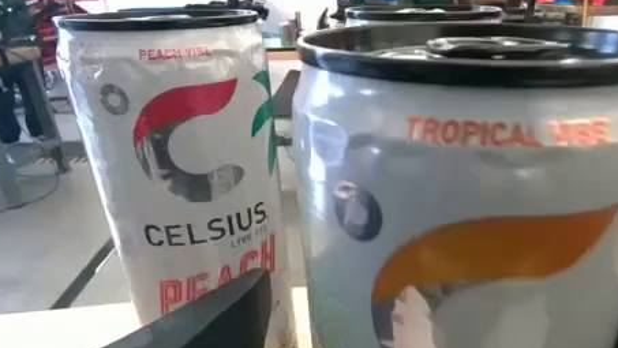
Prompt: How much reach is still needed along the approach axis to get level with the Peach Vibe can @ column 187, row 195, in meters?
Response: 0.020 m

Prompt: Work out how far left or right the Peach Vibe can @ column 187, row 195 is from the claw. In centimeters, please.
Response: Left 6.2 cm

